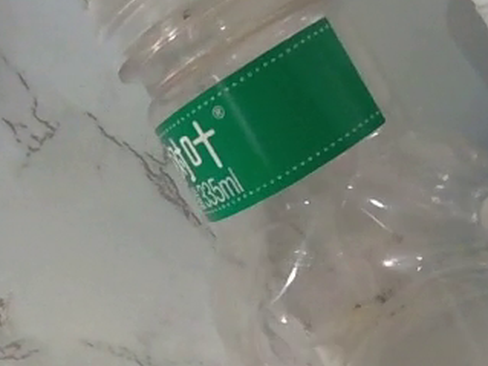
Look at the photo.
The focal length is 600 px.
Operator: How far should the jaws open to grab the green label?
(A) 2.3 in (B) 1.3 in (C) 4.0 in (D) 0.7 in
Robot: (D)
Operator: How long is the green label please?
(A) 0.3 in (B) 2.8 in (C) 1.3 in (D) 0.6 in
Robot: (C)
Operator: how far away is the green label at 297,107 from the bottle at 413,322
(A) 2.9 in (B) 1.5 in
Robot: (B)
